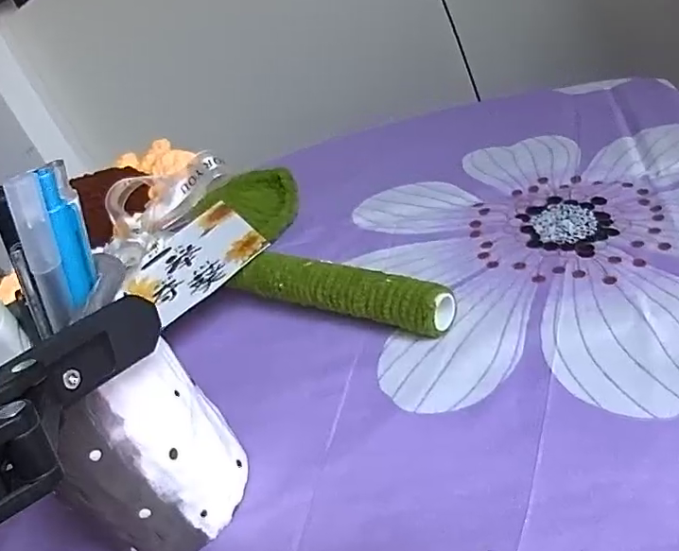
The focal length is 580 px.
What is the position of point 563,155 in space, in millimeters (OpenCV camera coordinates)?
(132, -78, 330)

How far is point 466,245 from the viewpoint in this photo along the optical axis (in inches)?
11.37

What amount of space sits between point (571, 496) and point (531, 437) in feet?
0.09

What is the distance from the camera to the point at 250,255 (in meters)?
0.30

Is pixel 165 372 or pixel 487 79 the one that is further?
pixel 487 79

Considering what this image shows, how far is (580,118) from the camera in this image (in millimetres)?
367

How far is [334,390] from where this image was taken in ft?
0.78

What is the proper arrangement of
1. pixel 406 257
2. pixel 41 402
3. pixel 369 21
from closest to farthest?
pixel 41 402
pixel 406 257
pixel 369 21

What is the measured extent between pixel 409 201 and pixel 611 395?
0.646 ft

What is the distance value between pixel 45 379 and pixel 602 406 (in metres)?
0.17

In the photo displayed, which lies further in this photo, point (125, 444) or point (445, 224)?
point (445, 224)

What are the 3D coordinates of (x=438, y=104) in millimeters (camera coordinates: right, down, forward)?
(113, -206, 665)

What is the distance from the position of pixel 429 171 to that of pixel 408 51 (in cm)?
31.8

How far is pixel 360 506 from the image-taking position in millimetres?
183

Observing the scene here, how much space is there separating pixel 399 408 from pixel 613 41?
55.5 cm

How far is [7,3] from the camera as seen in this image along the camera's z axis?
667 millimetres

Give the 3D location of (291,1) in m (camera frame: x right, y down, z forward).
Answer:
(-0.054, -0.320, 0.618)

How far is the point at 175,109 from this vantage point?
2.380ft

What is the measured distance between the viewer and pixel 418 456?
0.19 m

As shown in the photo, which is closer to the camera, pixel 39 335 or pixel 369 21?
pixel 39 335

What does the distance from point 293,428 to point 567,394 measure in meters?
0.11

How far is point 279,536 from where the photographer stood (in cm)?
18.6

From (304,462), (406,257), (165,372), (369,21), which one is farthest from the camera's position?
(369,21)
